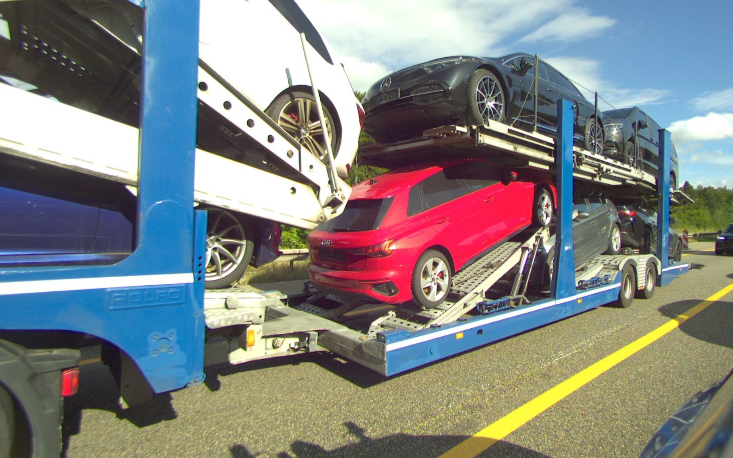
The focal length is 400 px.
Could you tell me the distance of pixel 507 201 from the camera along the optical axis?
17.4ft

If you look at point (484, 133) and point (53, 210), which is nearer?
point (53, 210)

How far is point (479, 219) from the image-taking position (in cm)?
494

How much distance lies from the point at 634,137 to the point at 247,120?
889cm

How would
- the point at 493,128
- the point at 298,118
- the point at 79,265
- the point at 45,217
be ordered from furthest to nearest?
the point at 493,128 > the point at 298,118 > the point at 45,217 > the point at 79,265

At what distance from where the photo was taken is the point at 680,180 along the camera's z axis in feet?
34.1

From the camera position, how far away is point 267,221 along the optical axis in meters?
2.94

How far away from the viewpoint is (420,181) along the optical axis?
466cm

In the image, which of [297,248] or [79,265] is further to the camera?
[297,248]

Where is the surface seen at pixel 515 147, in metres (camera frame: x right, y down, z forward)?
(1.82, -0.96, 4.80)

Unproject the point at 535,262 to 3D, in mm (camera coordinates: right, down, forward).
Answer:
(2281, 436, 5355)

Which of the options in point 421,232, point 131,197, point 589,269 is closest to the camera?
point 131,197

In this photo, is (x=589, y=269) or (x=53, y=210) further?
(x=589, y=269)

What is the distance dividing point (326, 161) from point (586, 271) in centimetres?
548

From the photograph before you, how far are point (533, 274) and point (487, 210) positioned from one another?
1.12 metres

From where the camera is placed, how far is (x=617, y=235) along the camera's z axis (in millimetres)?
8086

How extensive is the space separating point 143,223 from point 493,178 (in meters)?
4.32

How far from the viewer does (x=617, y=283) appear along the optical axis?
6.69 m

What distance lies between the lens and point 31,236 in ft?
6.85

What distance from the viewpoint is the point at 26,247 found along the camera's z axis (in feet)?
6.95

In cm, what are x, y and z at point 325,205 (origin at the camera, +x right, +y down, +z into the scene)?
(-32, -17, 306)

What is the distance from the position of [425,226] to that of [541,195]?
2.55 metres

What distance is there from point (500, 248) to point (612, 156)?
310 cm
